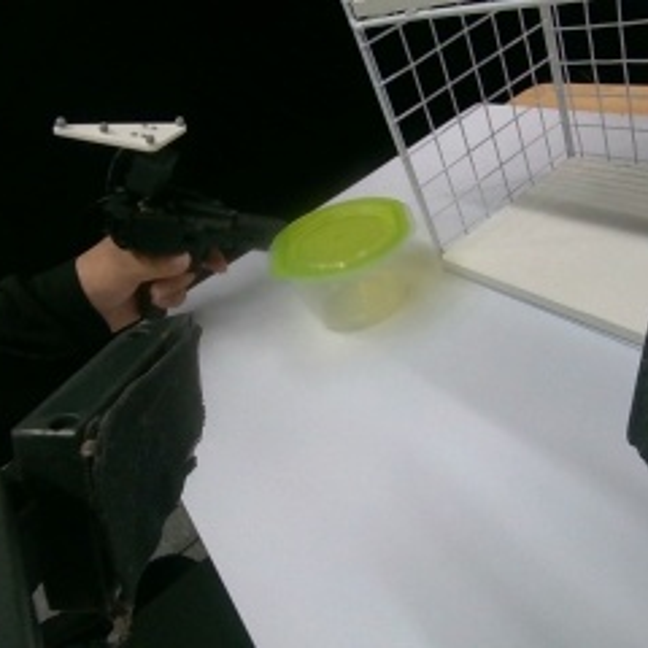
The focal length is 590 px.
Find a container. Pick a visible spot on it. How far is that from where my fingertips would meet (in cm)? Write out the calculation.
Where the fingertips would meet: at (404, 358), depth ≈ 11.2 cm
Container: at (341, 255), depth ≈ 41.6 cm
Ahead = object depth - fingertip depth = 41.6 - 11.2 = 30.4 cm
Right of the fingertips ≈ -2.0 cm
Down from the fingertips ≈ -5.5 cm
Total distance = sqrt(ahead^2 + right^2 + down^2) = sqrt(30.4^2 + (-2.0)^2 + (-5.5)^2) = 31.0 cm
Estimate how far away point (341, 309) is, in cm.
44.4
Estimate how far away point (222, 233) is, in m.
0.457
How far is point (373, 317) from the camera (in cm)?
44.4
